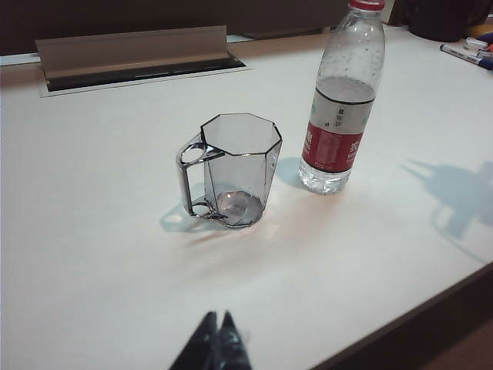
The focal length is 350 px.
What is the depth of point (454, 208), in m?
0.44
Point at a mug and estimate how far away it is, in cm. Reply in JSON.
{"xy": [236, 169], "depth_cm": 33.0}
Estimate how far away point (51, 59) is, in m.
0.64
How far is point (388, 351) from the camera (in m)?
0.32
